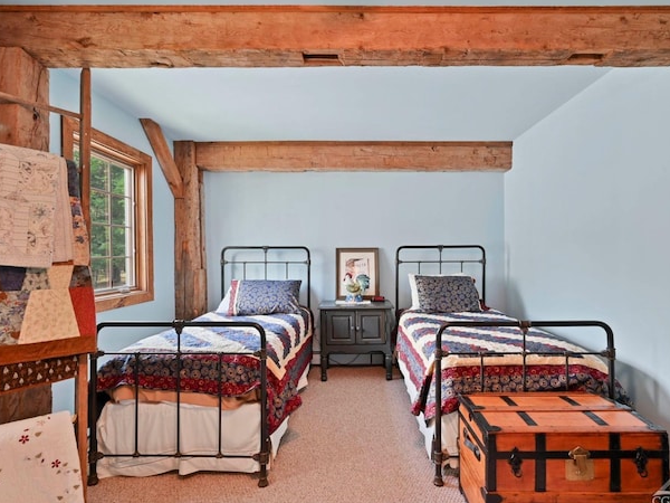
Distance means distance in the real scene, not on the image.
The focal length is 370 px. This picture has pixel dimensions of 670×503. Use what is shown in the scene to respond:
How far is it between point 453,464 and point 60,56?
9.68ft

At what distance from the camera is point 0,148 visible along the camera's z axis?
147 centimetres

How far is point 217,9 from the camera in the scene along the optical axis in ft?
5.76

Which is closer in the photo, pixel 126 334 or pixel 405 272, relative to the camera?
pixel 126 334

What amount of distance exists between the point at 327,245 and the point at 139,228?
6.05ft

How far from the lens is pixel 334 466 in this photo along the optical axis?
2152 millimetres

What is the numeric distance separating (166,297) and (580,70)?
3798mm

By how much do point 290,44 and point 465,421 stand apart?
2.03m

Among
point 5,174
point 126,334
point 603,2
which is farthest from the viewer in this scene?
point 126,334

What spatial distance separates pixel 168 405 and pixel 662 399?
273 cm

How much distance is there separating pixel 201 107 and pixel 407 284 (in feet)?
8.66

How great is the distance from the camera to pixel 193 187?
151 inches

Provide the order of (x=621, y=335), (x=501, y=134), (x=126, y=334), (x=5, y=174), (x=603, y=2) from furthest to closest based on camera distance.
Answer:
(x=501, y=134) > (x=126, y=334) > (x=621, y=335) > (x=603, y=2) > (x=5, y=174)

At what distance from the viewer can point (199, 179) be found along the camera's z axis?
12.9 ft

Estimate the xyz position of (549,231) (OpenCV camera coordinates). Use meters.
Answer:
(1.83, -0.17, 3.15)

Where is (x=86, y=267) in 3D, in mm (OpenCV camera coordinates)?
(-1136, 74, 1698)

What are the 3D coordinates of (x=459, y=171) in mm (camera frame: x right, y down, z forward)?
(1364, -874, 4064)

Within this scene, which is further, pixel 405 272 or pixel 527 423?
pixel 405 272

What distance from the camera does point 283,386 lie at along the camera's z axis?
91.0 inches

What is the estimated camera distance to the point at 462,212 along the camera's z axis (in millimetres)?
4096

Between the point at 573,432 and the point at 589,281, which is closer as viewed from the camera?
the point at 573,432

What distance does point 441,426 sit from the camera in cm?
206

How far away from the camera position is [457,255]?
13.4 feet
